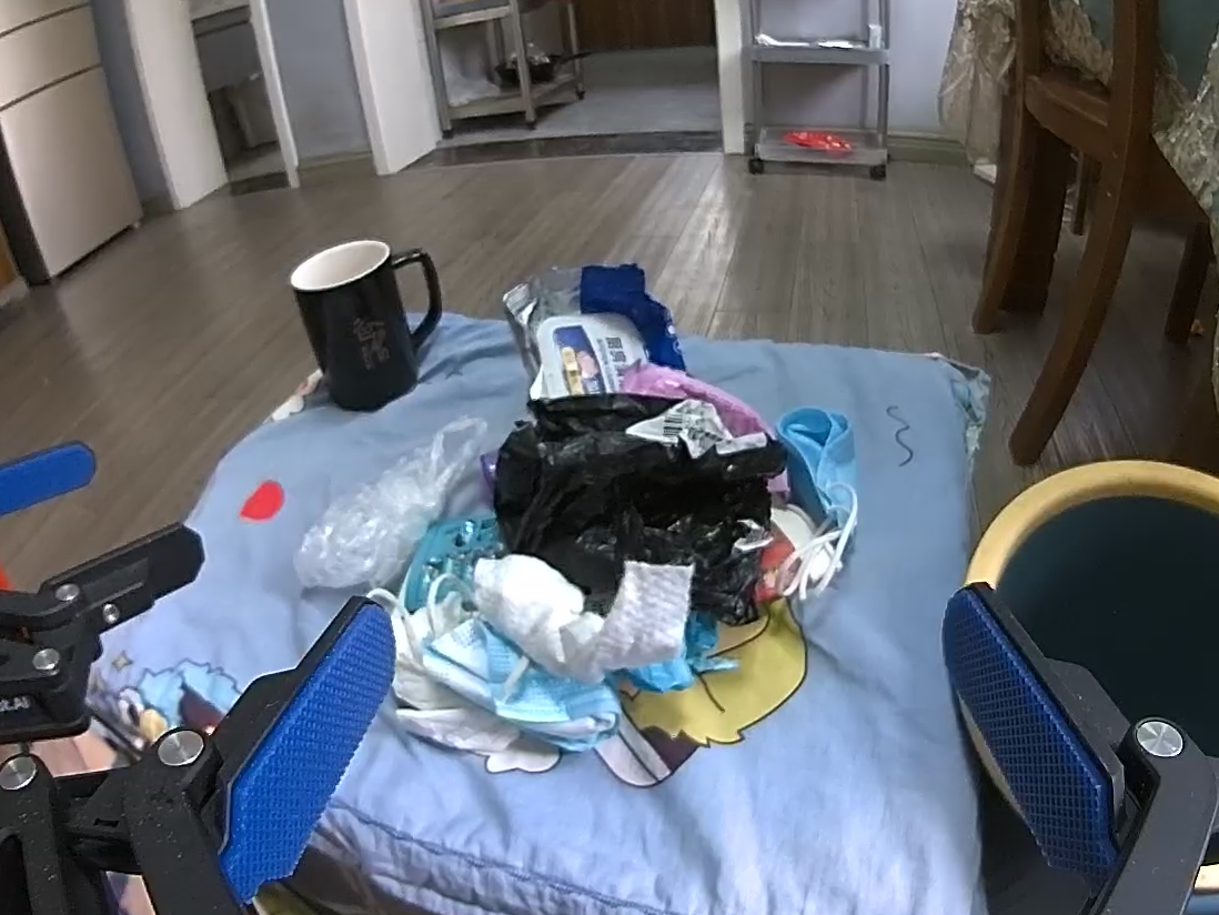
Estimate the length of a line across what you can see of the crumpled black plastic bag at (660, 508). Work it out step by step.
True size ~ 13.0 cm
Endpoints: (494, 474), (765, 531)
Size in the image = sqrt((765 - 494)**2 + (531 - 474)**2) = 277 px
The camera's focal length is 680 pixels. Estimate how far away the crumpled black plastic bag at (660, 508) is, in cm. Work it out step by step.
Depth = focal length * true size / size in the image = 680 * 13.0 / 277 = 31.9 cm
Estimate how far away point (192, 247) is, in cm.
179.0
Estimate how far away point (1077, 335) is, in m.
0.62
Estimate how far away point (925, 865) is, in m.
0.21
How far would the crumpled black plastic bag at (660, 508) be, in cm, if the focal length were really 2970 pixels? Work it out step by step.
Depth = focal length * true size / size in the image = 2970 * 13.0 / 277 = 139.4 cm
